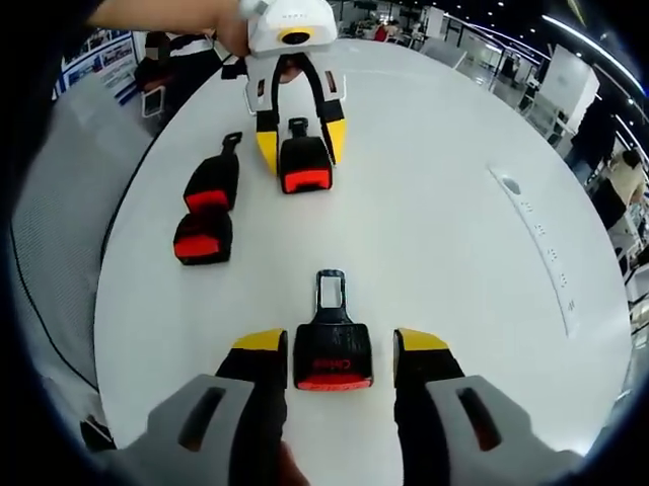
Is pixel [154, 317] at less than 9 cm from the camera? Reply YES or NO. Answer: NO.
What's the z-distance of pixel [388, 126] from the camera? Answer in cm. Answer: 30.5 cm.
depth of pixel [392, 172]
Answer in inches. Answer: 9.6 in.
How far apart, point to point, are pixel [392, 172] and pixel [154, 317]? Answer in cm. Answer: 30.5 cm.
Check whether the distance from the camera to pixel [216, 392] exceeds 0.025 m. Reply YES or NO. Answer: YES.
